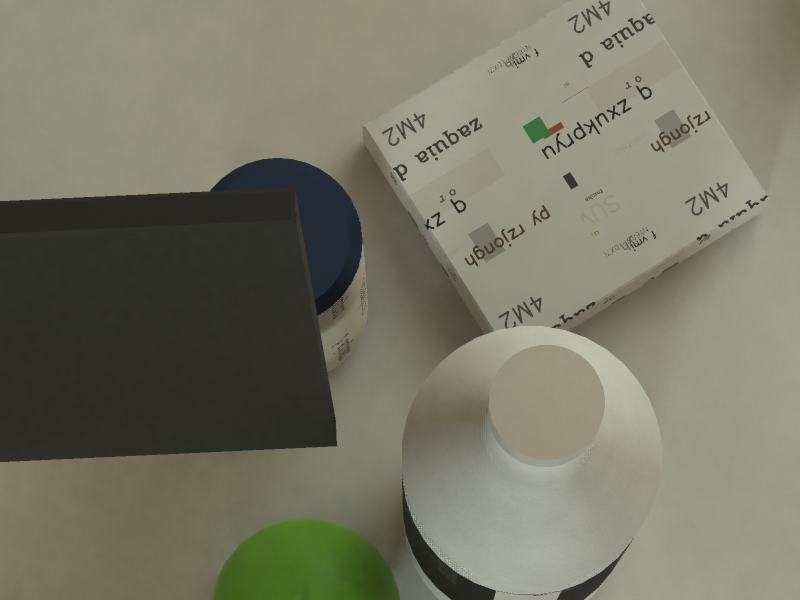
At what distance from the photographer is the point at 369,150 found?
1.202 metres

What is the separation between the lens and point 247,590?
1127 millimetres

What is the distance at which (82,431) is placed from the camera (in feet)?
3.339

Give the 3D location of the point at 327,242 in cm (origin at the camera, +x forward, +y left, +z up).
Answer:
(106.4, 2.2, 1.8)

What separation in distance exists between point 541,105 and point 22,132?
18.3 cm

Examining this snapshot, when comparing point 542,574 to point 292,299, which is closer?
point 292,299

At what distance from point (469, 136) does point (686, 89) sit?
0.076 m

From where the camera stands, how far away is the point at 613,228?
3.846ft

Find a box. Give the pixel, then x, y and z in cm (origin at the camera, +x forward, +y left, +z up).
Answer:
(564,167), at (117.6, -5.6, 4.5)

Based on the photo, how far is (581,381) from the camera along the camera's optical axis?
888 millimetres

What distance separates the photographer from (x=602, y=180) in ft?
3.855

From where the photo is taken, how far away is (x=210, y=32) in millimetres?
1213

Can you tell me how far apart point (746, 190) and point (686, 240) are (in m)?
0.027

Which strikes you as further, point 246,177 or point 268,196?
point 246,177

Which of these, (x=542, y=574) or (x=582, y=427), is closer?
(x=582, y=427)

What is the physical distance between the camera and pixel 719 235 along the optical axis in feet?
3.911

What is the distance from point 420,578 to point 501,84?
0.564 ft

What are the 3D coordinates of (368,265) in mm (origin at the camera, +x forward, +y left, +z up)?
(1199, 11, 12)
